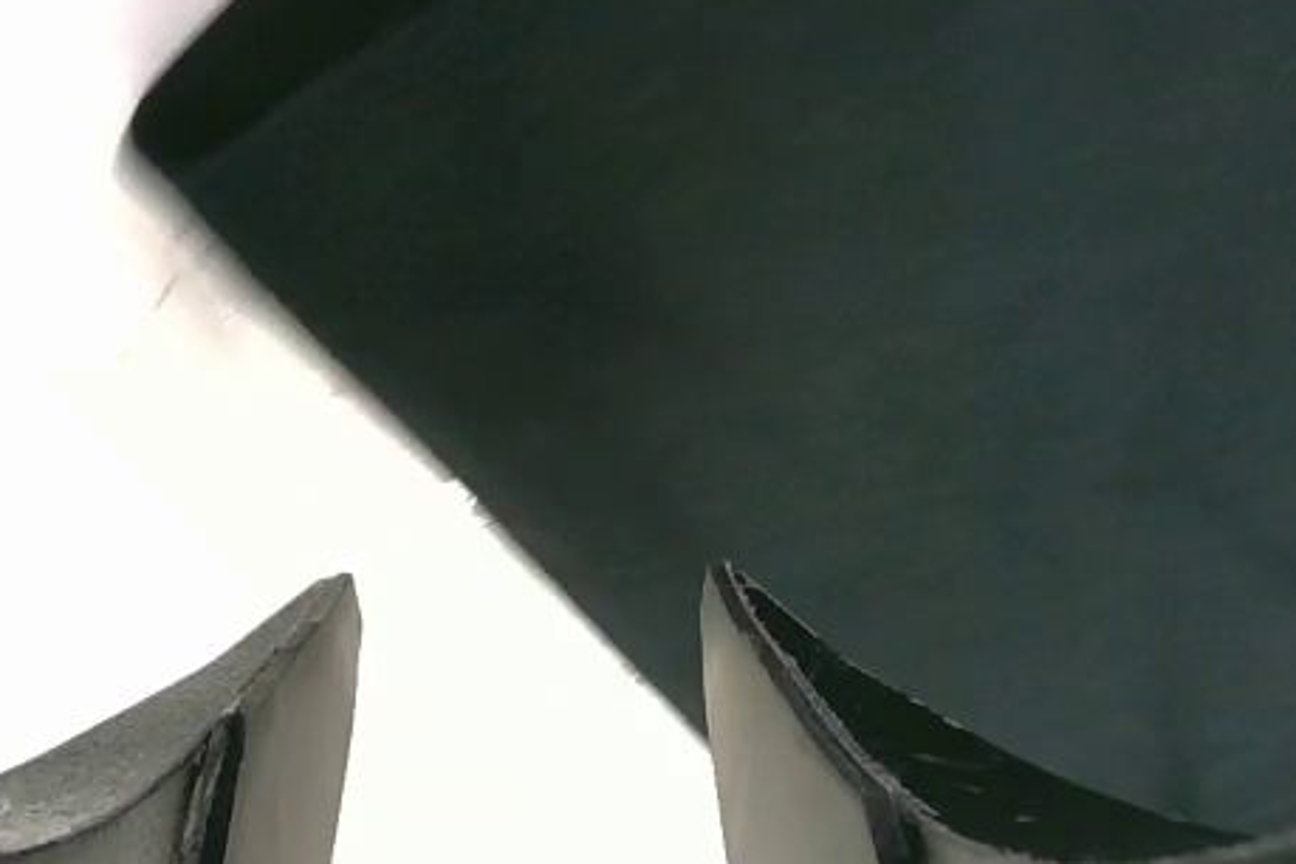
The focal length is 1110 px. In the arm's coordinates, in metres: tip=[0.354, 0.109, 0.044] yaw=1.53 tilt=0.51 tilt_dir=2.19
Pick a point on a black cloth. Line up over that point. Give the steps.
Black cloth: at (871, 193)
Going straight down, the gripper lands at: (444, 482)
Gap right in the image: about 0.072 m
Gap up in the image: about 0.038 m
Image right, in the arm's axes = (cos(yaw), sin(yaw)) = (cos(1.53), sin(1.53)) = (0.041, 0.999)
Image up, in the arm's axes = (-sin(yaw), cos(yaw)) = (-0.999, 0.041)
Move = gap right * image right + gap up * image up = 0.072 * (0.041, 0.999) + 0.038 * (-0.999, 0.041) = (-0.035, 0.073) m
New position = tip + move = (0.354, 0.109) + (-0.035, 0.073) = (0.319, 0.182) m
Distance to move = sqrt((-0.035)^2 + 0.073^2) = 0.081 m
Lined up to begin with (within 0.02 m)? 0.081 >= 0.02, so no
